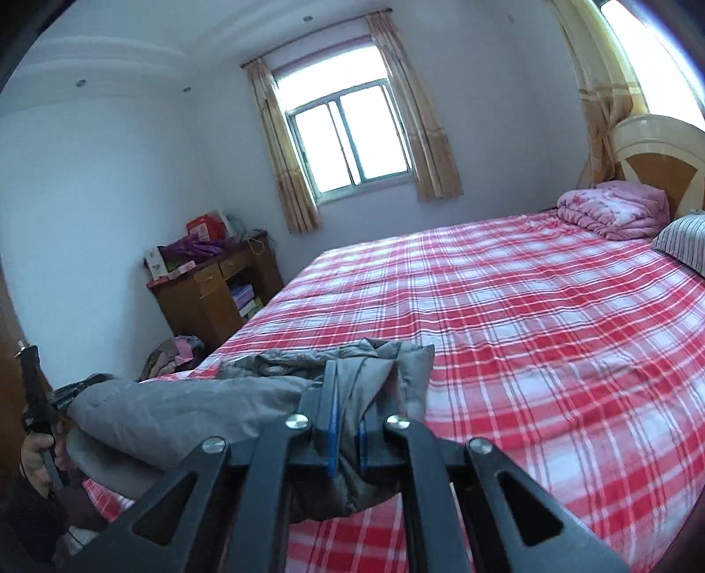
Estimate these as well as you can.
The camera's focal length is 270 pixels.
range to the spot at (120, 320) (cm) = 153.1
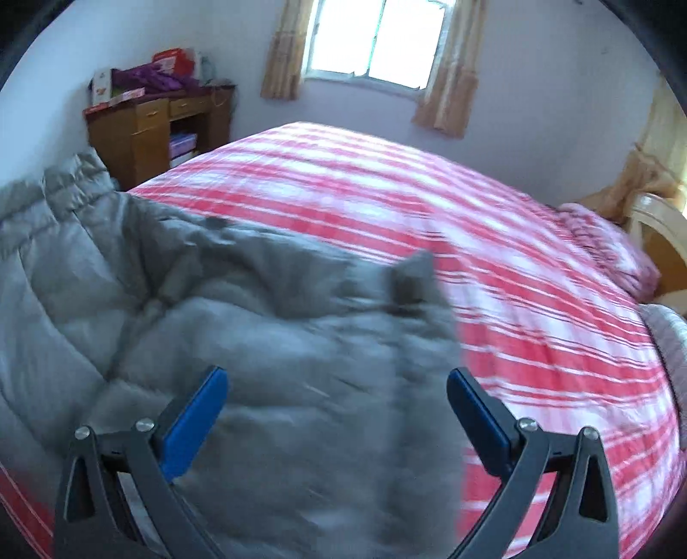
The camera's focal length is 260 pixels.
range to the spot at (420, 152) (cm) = 108.6
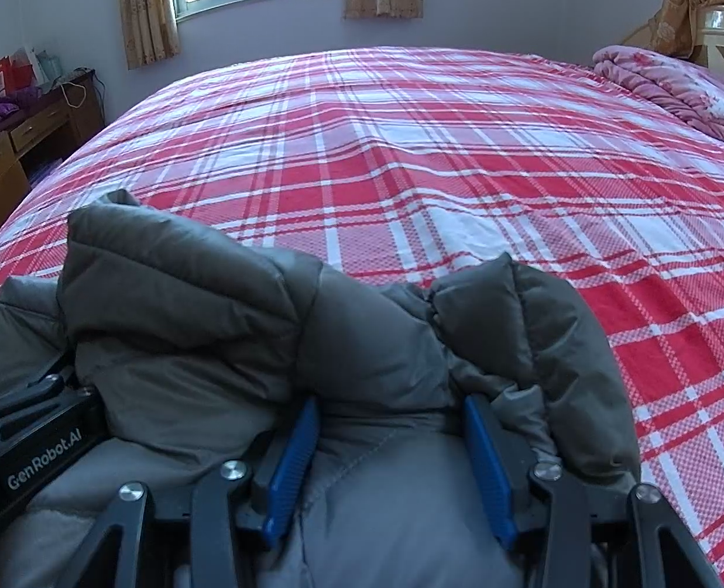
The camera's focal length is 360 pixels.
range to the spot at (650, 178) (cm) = 26.7
